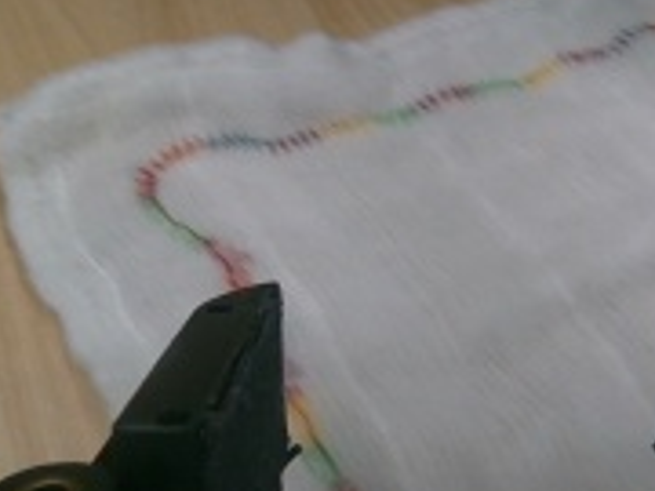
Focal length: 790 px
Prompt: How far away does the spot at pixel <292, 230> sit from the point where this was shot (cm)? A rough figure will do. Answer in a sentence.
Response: Relative to the camera, the spot at pixel <292, 230> sits at a depth of 17 cm.

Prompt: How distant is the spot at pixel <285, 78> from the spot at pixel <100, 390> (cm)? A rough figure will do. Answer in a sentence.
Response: The actual distance between the spot at pixel <100, 390> and the spot at pixel <285, 78> is close to 9 cm.

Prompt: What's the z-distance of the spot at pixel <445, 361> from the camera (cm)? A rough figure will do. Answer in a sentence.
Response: In camera coordinates, the spot at pixel <445, 361> has a depth of 15 cm.

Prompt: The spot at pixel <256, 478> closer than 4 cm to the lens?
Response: No

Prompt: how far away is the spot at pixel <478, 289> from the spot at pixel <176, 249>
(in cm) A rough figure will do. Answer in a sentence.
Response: Measured in 3D, the distance from the spot at pixel <176, 249> to the spot at pixel <478, 289> is 6 cm.

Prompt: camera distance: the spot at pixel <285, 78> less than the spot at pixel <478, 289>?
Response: No

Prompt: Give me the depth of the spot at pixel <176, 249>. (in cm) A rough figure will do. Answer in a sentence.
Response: Looking through the camera, the spot at pixel <176, 249> is about 17 cm away.

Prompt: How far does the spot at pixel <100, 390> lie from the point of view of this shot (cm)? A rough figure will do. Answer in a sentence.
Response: The camera is separated from the spot at pixel <100, 390> by 15 cm.

